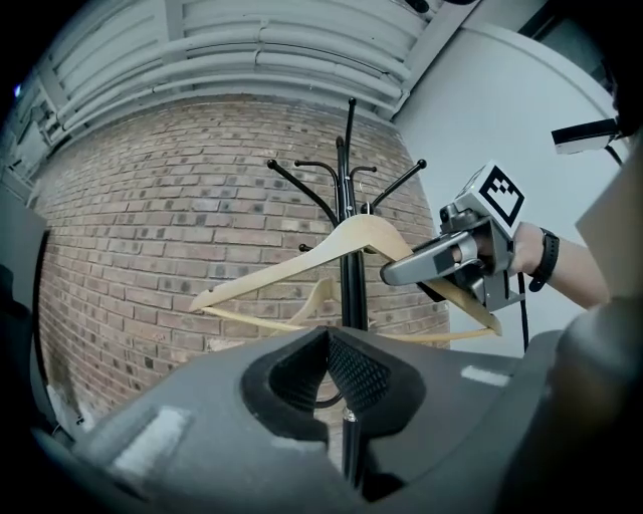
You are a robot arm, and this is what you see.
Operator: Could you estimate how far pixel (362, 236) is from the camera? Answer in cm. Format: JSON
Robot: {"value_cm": 17.3}
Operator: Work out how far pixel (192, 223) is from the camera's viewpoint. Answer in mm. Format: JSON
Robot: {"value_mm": 425}
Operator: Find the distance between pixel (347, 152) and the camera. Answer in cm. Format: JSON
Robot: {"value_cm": 37.2}
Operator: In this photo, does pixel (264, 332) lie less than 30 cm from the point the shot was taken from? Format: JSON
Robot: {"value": false}
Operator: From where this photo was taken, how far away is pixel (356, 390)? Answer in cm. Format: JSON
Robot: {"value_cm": 6.5}
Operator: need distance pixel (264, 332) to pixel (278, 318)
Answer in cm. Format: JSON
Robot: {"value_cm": 6.1}
